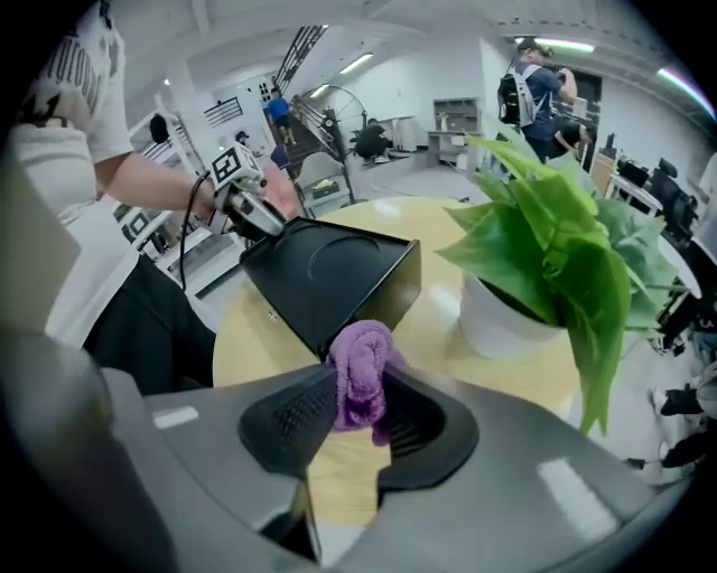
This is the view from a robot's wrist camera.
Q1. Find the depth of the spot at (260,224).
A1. Approximately 0.25 m.

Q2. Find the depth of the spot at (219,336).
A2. Approximately 0.25 m.

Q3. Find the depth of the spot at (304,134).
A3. Approximately 3.88 m.

